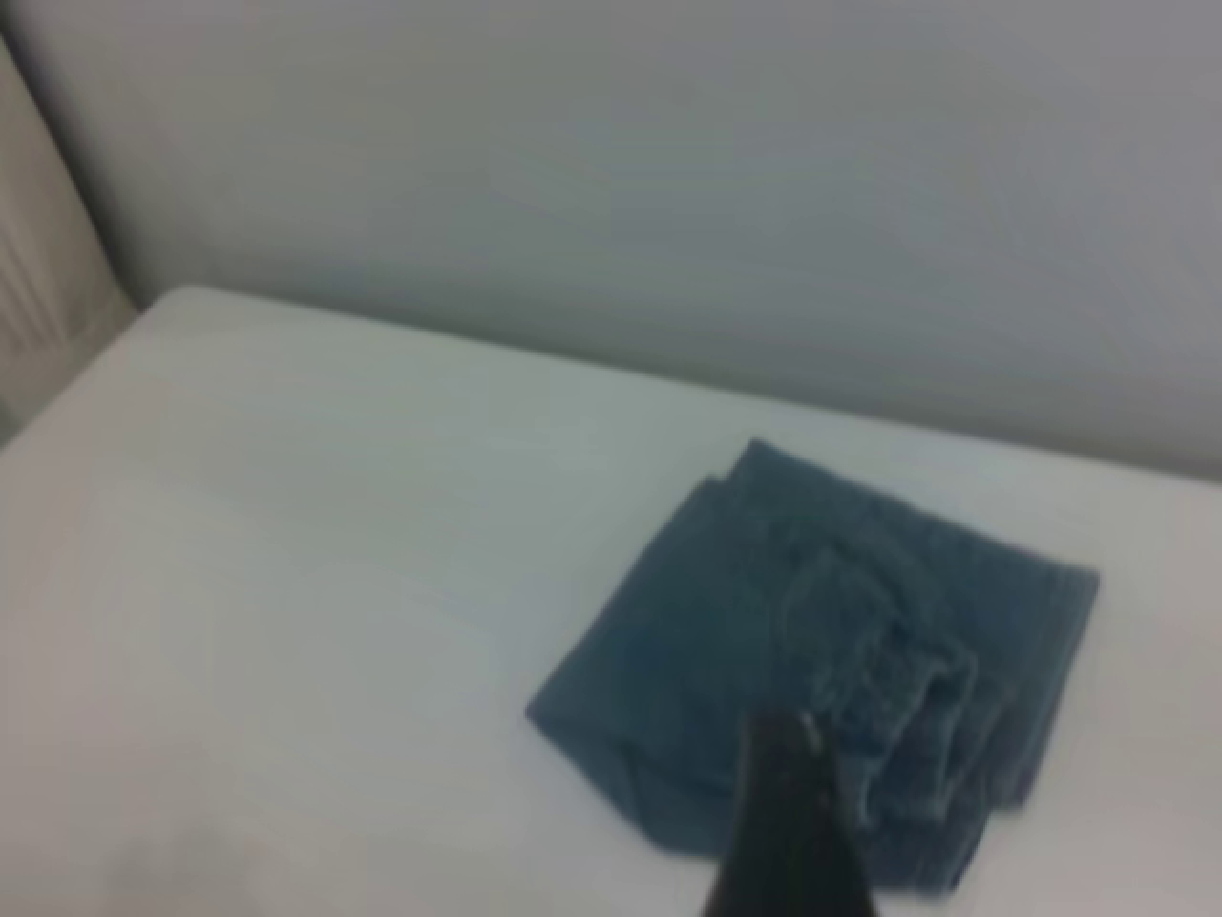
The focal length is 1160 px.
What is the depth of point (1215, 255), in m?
0.75
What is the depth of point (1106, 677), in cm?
70.6
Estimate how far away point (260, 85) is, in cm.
96.0
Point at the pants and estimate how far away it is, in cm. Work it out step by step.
Pixel: (764, 652)
Endpoints: (608, 604), (1037, 772)
Size in pixels = sqrt((1037 - 608)^2 + (772 - 604)^2) = 461 px
Physical size ≈ 27.2 cm
Depth = focal length * physical size / size in pixels = 1160 * 27.2 / 461 = 68.4 cm
